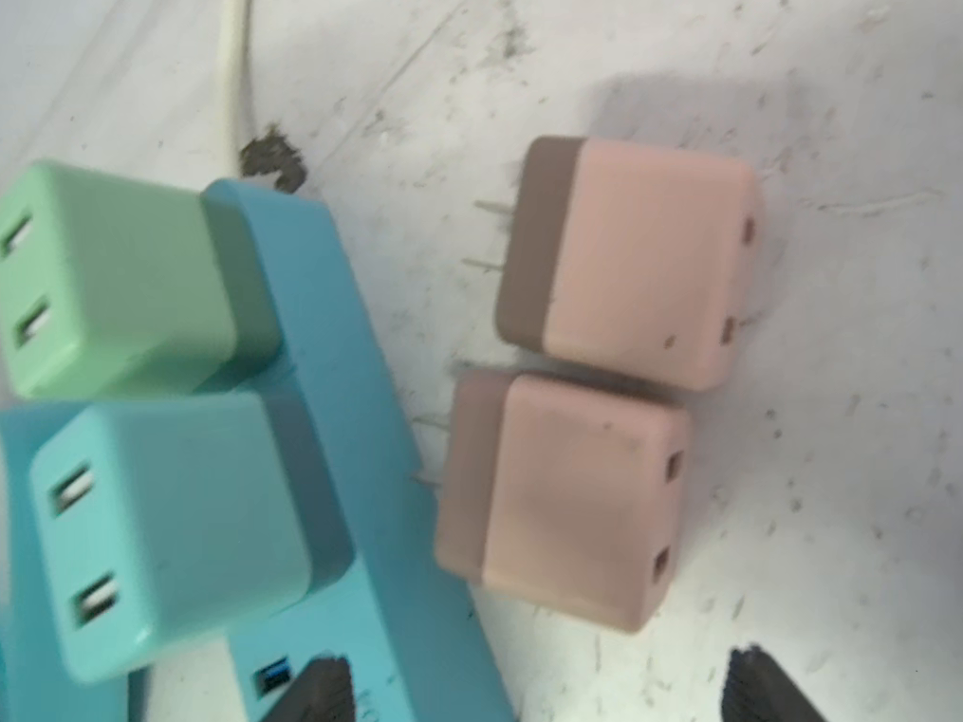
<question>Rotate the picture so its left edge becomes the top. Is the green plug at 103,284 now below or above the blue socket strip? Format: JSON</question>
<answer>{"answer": "above"}</answer>
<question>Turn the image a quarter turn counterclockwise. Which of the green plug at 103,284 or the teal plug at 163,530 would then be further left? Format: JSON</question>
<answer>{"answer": "the green plug"}</answer>
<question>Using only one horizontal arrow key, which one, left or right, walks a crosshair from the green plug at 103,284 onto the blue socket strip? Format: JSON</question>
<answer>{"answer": "right"}</answer>
